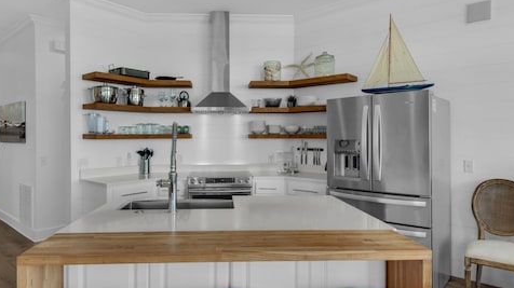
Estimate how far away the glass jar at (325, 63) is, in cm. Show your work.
Opposite edges: (324, 51), (324, 76)
Real span: about 29.6 cm
Span in pixels = 76 - 51 = 25 px
Focal length: about 360 px
Distance from the camera = focal length * real span / span in pixels = 360 * 29.6 / 25 = 426.2 cm
